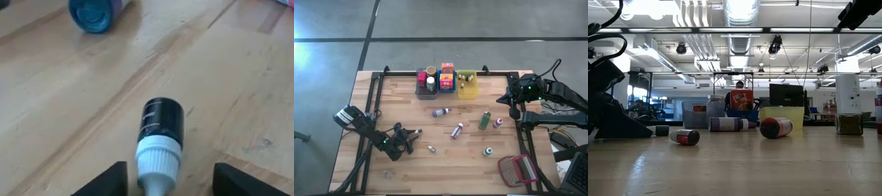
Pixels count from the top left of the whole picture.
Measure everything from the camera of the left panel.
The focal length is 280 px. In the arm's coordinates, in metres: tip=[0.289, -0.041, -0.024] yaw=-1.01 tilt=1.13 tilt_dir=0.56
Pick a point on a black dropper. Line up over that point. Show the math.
Black dropper: pixel (160, 141)
Spot straight below the gripper: (171, 172)
Offset right in the image ≈ -0.004 m
Offset up in the image ≈ 0.006 m
Image right, in the arm's axes = (cos(yaw), sin(yaw)) = (cos(-1.01), sin(-1.01)) = (0.532, -0.847)
Image up, in the arm's axes = (-sin(yaw), cos(yaw)) = (0.847, 0.532)
Move = offset right * image right + offset up * image up = -0.004 * (0.532, -0.847) + 0.006 * (0.847, 0.532) = (0.003, 0.007) m
New position = tip + move = (0.289, -0.041) + (0.003, 0.007) = (0.292, -0.034) m
Length of the move = sqrt(0.003^2 + 0.007^2) = 0.008 m
Lined up before moving (within 0.02 m)? 0.008 < 0.02, so yes
